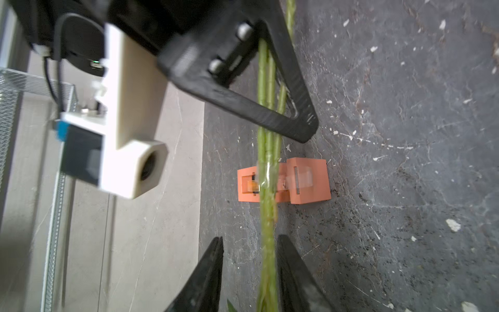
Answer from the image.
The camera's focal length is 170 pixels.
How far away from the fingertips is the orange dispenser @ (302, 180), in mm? 101 millimetres
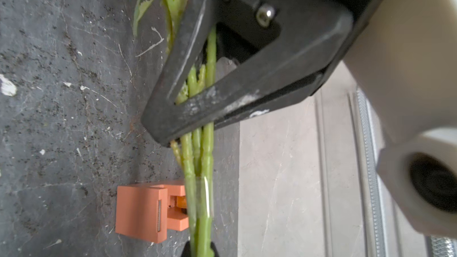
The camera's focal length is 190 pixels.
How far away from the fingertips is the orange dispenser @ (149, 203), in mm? 88 millimetres
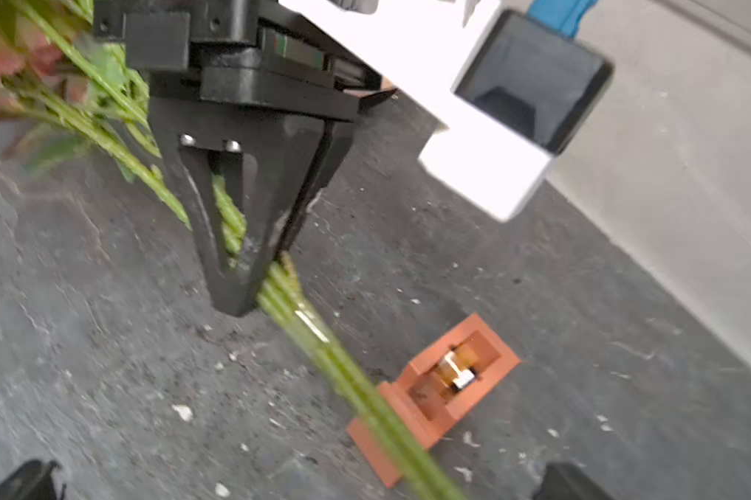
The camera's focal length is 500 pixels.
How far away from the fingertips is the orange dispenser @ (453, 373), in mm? 258 millimetres
